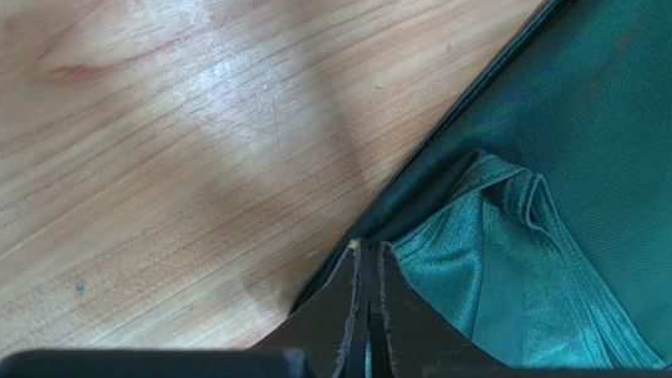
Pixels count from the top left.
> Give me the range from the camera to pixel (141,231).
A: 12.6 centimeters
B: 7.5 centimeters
A
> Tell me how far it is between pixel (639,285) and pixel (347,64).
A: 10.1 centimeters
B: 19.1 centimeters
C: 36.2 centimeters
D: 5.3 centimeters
B
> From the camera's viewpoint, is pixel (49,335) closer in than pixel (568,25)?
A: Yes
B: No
A
